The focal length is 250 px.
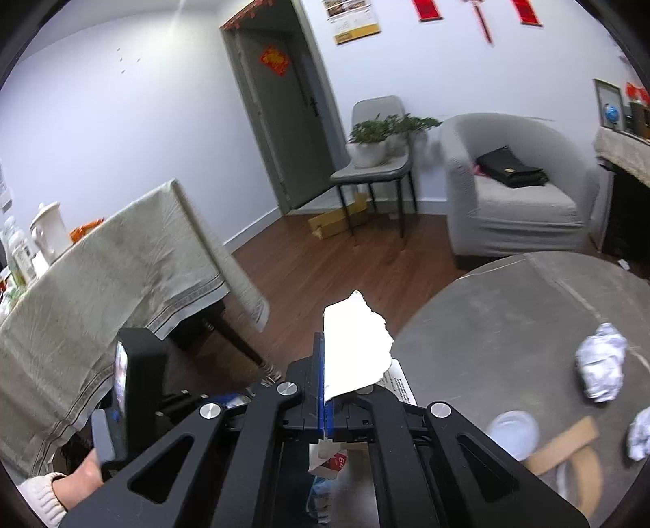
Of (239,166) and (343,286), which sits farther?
(239,166)

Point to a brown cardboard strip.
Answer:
(569,447)

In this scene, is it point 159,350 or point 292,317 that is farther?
point 292,317

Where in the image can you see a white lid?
(514,433)

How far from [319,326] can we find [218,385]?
19.29 inches

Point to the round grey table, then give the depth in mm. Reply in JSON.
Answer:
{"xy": [488, 325], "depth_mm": 201}

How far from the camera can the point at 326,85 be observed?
137.2 cm

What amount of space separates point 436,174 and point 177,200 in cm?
148.1

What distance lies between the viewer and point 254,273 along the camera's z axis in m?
1.560

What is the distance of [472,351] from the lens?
7.31 inches

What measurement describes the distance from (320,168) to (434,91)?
1.710 meters

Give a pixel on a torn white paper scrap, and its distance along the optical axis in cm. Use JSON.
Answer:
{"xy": [354, 345], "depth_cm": 9.7}

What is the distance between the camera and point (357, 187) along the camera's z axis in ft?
5.900

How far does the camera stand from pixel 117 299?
36.9 cm

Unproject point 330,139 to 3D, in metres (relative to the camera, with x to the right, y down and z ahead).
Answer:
(0.070, -1.608, 2.675)

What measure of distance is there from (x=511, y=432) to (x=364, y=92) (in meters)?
1.742

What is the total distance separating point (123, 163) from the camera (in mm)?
1118

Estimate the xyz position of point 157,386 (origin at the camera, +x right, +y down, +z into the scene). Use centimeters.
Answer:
(-10.5, 7.1, 11.9)

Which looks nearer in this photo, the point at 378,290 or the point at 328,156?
the point at 378,290

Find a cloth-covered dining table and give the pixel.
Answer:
(102, 293)

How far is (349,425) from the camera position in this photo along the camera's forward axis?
0.066m

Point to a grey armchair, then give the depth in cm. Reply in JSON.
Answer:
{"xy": [516, 187], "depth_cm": 78.5}

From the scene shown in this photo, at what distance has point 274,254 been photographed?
170.5 centimetres
